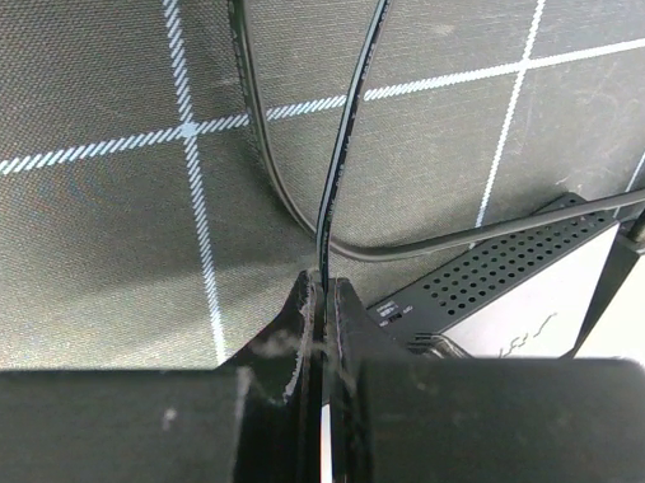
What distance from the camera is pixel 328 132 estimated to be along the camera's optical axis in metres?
0.133

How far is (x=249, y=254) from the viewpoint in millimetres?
145

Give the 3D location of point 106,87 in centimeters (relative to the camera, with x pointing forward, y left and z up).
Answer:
(9.9, 4.3, 3.1)

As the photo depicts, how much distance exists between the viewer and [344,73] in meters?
0.125

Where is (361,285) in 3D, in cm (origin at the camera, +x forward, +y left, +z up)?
(18.0, -1.4, -1.6)

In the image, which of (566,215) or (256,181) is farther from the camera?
(566,215)

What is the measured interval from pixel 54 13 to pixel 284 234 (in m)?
0.079

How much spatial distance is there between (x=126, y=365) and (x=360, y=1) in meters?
0.118

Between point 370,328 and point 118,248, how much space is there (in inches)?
2.55

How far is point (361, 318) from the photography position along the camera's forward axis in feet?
0.359

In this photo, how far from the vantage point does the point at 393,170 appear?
154 mm

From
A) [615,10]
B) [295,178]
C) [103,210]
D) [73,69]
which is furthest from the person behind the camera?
[615,10]

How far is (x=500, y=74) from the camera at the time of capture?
153mm

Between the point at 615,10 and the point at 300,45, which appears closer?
the point at 300,45

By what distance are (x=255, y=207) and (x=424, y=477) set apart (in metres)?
0.111

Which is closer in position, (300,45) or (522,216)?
(300,45)

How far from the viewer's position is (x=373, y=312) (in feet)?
0.616

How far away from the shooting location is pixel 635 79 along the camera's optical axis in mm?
192

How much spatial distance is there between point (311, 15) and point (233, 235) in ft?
0.197

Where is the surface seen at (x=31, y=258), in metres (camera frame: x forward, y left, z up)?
(0.113, 0.065, -0.004)

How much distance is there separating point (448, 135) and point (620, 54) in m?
0.080

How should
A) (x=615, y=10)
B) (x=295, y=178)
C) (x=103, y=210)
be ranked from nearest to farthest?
(x=103, y=210), (x=295, y=178), (x=615, y=10)

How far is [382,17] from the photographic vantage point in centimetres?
12.0
